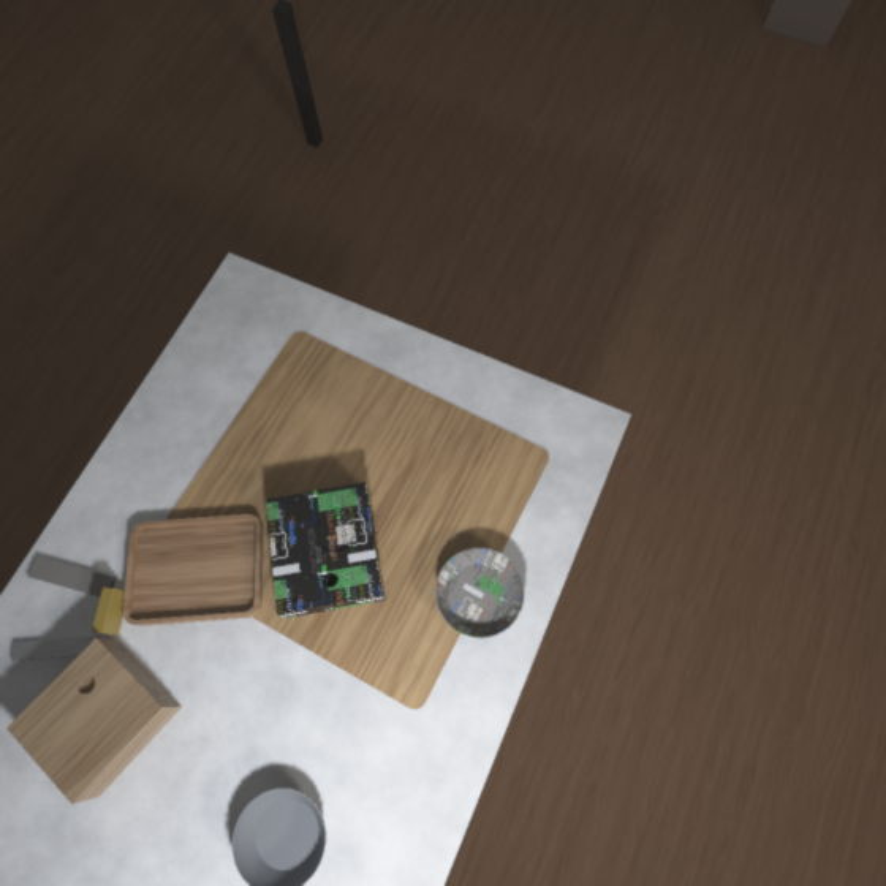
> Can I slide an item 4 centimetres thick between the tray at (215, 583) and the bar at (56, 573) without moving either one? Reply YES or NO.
NO
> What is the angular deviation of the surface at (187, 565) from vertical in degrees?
90
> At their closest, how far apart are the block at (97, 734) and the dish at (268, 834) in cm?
14
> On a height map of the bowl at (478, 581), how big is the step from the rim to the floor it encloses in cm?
2
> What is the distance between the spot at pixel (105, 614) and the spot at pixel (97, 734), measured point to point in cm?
14
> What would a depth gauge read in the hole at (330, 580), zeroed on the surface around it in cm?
3
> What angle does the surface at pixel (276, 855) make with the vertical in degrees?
90
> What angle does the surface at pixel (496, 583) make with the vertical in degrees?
89
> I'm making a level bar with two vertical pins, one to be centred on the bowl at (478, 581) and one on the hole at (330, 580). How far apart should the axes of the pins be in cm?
18
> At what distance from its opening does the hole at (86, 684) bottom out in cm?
1
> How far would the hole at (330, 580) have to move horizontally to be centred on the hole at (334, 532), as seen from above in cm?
6
